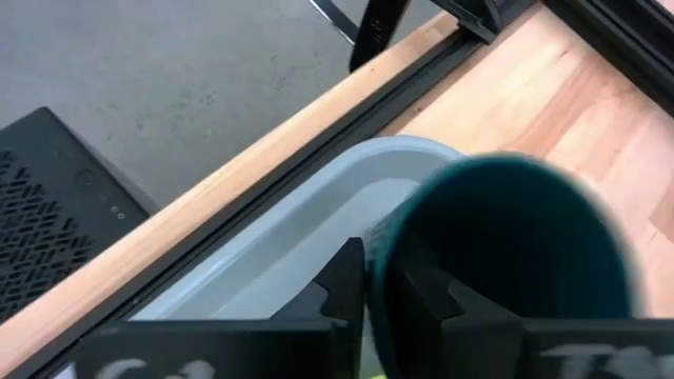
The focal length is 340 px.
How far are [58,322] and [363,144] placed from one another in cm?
17.8

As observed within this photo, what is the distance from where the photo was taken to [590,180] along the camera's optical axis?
0.860 feet

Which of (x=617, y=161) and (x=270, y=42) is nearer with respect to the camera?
(x=617, y=161)

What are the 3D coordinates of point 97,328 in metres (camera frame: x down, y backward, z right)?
(0.063, -0.156, -0.113)

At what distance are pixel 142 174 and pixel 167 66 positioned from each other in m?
0.367

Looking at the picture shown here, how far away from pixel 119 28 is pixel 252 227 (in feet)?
4.117

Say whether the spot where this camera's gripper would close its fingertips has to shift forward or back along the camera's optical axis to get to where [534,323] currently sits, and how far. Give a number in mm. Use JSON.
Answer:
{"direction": "back", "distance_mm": 74}

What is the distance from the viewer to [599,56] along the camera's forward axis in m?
0.314

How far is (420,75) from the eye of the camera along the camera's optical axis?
0.244 meters

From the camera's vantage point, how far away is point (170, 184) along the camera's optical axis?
0.957 m

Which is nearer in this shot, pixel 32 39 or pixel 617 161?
pixel 617 161

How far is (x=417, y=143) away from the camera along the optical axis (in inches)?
8.54

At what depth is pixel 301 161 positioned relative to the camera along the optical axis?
0.654ft

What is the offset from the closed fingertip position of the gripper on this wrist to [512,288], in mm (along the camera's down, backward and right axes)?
(20, -28, 59)

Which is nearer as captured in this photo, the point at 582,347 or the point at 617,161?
the point at 582,347

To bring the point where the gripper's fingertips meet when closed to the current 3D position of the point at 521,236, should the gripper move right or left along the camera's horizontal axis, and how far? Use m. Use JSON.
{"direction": "right", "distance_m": 0.059}

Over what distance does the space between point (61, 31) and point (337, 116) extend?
4.203 ft

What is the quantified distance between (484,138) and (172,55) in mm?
1131

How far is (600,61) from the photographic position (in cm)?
31.2

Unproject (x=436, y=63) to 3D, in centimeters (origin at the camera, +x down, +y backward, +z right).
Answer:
(-9.6, -25.1, 7.1)

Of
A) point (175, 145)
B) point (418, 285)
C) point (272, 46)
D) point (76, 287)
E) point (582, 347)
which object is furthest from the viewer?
point (272, 46)

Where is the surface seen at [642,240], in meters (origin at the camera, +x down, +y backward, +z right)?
(0.035, -0.251, 0.225)

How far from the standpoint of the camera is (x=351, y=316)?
6.0 cm

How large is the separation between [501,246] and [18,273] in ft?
1.574

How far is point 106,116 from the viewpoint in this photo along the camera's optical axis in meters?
0.987

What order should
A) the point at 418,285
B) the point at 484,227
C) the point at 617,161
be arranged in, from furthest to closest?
the point at 617,161 > the point at 484,227 > the point at 418,285

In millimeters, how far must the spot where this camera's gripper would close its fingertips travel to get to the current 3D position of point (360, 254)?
19
